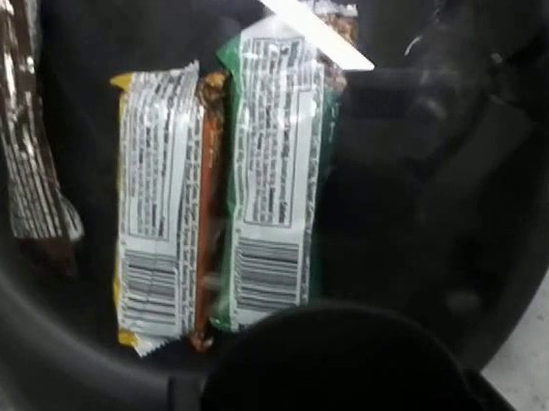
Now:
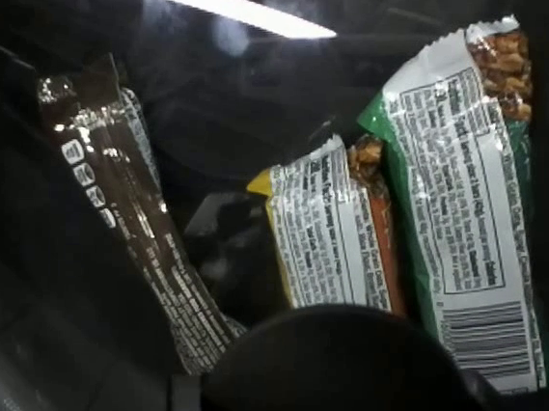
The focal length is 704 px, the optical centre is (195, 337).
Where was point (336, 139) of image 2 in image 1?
[195, 63]
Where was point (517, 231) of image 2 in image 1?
[310, 181]
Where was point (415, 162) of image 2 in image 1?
[247, 97]
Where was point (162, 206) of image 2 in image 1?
[31, 68]
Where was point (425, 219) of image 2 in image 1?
[243, 149]
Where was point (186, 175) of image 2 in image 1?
[63, 48]
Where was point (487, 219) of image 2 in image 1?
[289, 163]
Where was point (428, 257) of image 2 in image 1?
[239, 185]
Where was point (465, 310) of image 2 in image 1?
[256, 241]
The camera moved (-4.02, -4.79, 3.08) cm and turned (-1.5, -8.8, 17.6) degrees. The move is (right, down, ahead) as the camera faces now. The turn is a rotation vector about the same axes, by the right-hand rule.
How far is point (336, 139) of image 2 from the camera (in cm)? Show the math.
Same point in image 1: (195, 63)
Lens distortion: small
Corrected for the turn = (195, 63) rotated by (1.5, 8.8, -17.6) degrees = (215, 38)
Disparity in x = 215 - 336 = -121 px
Pixels from centre = 215 - 195 = 20 px
Depth = (focal length * move right - pixels from centre * move ahead) / disparity = (704 * (-4.02) - 20 * 3.08) / (-121) = (-2830.08 - 61.6) / (-121) = -2891.68 / (-121) = 23.9 cm
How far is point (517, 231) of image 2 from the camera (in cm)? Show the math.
Same point in image 1: (310, 181)
Lens distortion: small
Corrected for the turn = (310, 181) rotated by (1.5, 8.8, -17.6) degrees = (366, 111)
Disparity in x = 366 - 517 = -151 px
Pixels from centre = 366 - 195 = 171 px
Depth = (focal length * move right - pixels from centre * move ahead) / disparity = (704 * (-4.02) - 171 * 3.08) / (-151) = (-2830.08 - 526.68) / (-151) = -3356.76 / (-151) = 22.2 cm
